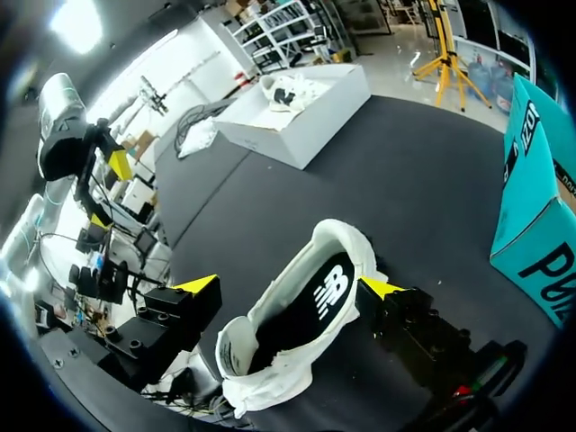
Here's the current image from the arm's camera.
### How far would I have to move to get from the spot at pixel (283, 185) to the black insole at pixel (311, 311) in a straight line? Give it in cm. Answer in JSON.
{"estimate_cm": 24.6}

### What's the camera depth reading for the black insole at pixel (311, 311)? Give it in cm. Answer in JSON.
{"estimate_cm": 18.8}

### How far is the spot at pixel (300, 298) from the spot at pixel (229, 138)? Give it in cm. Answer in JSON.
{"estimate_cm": 54.1}

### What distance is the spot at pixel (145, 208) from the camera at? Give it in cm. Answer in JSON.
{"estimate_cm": 182.3}

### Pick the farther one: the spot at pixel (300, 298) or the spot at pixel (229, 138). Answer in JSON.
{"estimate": "spot at pixel (229, 138)"}

